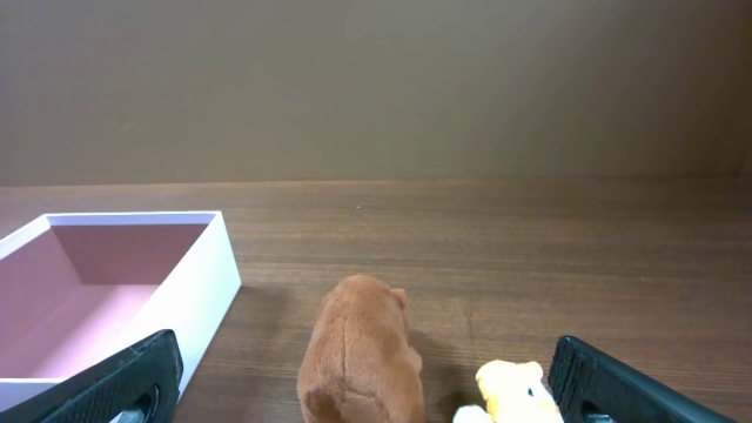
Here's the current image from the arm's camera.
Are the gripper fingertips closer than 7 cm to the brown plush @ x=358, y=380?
No.
